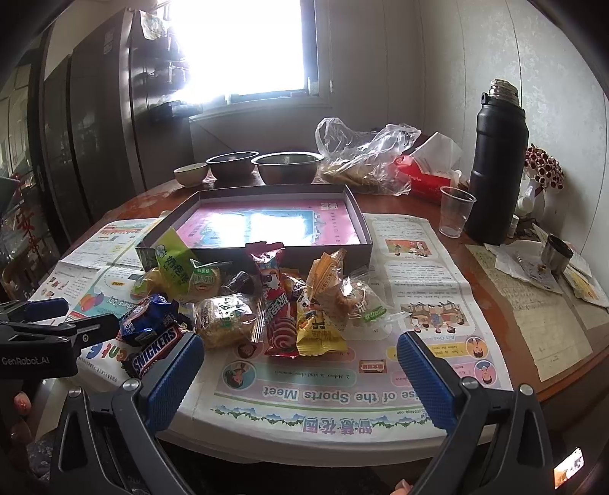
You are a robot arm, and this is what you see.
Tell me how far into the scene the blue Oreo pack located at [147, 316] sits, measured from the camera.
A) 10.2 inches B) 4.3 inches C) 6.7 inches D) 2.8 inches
C) 6.7 inches
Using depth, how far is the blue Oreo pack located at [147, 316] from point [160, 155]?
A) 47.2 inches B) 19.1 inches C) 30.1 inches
A) 47.2 inches
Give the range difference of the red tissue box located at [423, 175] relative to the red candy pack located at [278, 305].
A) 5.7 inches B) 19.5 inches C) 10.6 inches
C) 10.6 inches
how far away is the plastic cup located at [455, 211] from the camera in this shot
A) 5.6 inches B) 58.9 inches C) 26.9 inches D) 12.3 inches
D) 12.3 inches
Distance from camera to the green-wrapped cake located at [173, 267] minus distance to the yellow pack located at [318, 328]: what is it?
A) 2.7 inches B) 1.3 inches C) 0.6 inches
A) 2.7 inches
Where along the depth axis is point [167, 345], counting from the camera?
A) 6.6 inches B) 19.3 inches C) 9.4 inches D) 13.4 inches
A) 6.6 inches
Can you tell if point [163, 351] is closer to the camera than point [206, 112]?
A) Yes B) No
A) Yes
